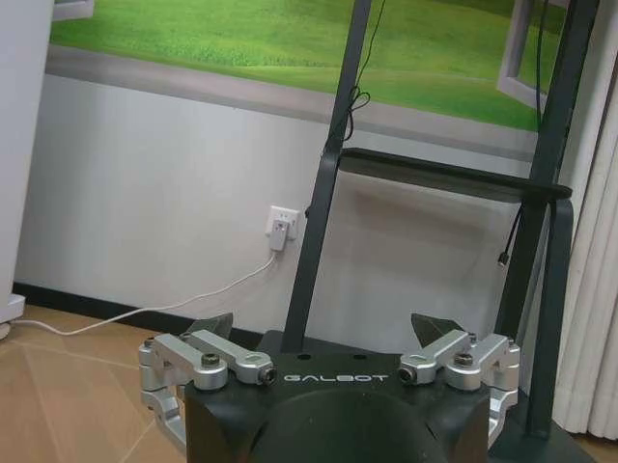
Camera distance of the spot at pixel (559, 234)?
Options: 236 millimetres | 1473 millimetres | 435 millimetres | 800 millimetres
800 millimetres
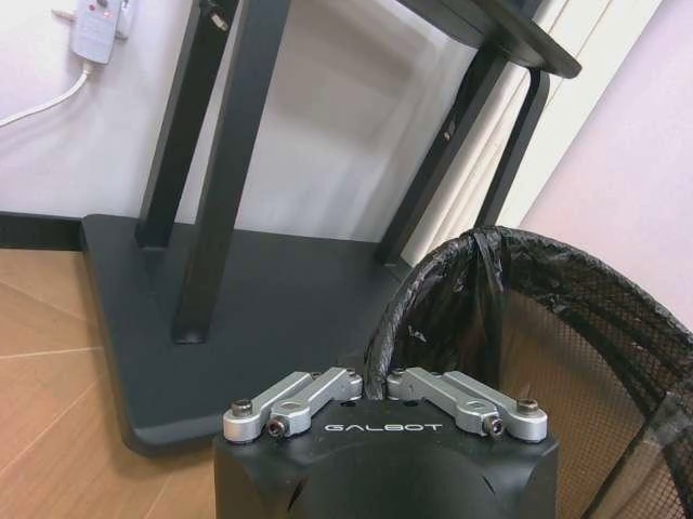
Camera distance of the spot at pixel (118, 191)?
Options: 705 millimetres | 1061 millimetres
705 millimetres
